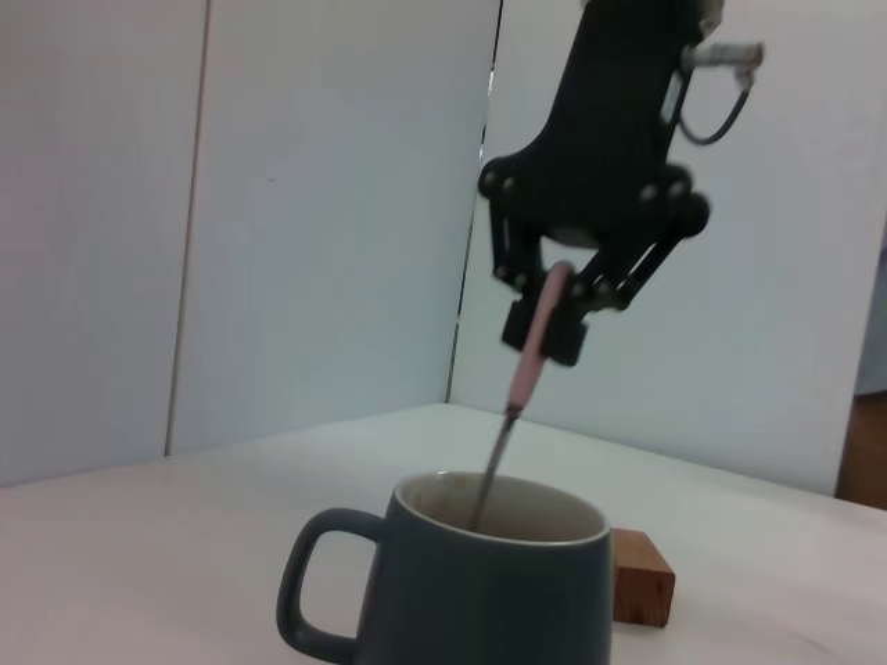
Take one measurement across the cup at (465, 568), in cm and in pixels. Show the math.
Physical size: about 12.0 cm
Opposite edges: (286, 568), (611, 568)
Apparent size = 611 - 286 = 325 px
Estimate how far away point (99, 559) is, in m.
0.44
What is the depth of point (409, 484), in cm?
31.3
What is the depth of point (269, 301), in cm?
69.3
